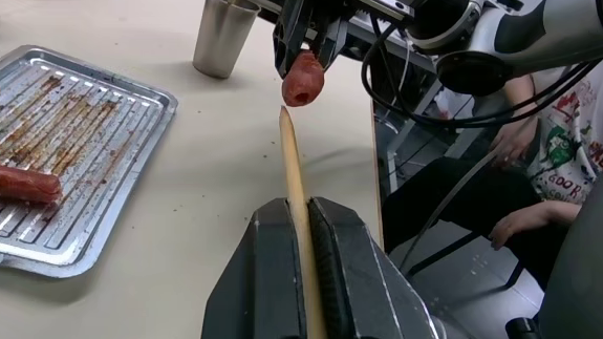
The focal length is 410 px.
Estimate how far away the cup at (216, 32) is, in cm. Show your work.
Physical size ≈ 5.0 cm
Edge pixels: (200, 25), (243, 44)
Apparent size = √((243 - 200)² + (44 - 25)²) = 47 px
Depth = focal length · physical size / apparent size = 410 · 5.0 / 47 = 43.6 cm
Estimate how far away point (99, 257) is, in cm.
22.0
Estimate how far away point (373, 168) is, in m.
0.424
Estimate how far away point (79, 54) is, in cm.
38.9
